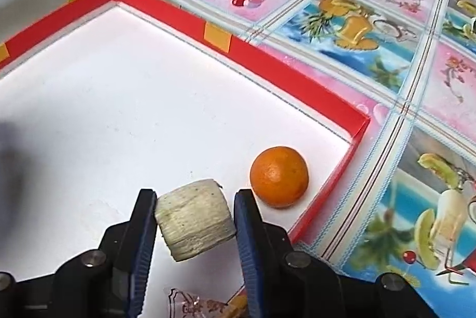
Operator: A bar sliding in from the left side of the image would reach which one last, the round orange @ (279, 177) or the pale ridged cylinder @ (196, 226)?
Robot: The round orange
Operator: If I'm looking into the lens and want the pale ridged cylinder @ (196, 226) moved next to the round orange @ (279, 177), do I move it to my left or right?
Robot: Left
